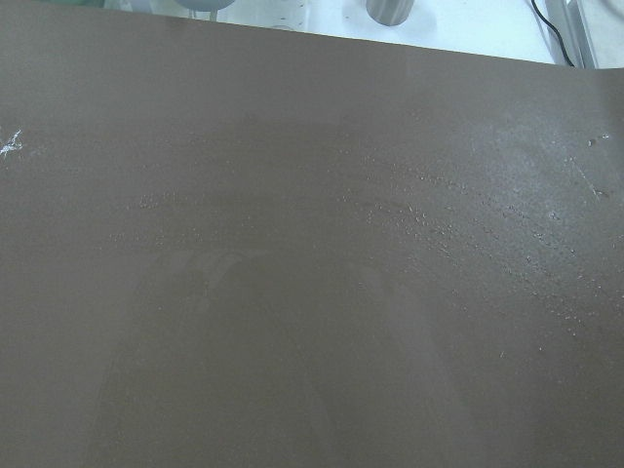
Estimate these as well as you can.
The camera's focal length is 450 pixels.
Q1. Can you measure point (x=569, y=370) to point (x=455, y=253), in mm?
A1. Approximately 126 mm

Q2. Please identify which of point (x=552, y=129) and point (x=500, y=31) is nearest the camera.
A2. Point (x=552, y=129)

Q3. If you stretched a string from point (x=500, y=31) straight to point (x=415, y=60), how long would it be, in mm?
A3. Approximately 240 mm

